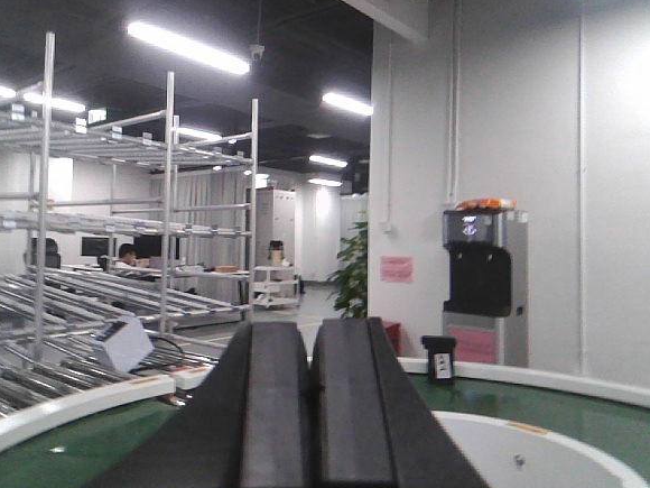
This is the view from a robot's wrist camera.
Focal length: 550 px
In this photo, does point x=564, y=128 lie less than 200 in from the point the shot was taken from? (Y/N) Y.
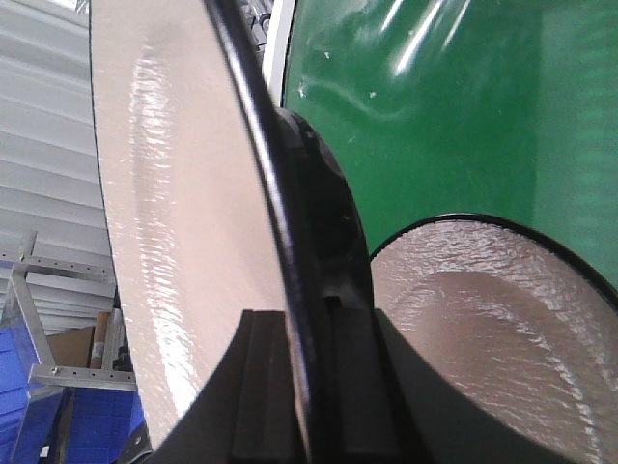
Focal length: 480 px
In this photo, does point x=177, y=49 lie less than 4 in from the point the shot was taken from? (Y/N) N.
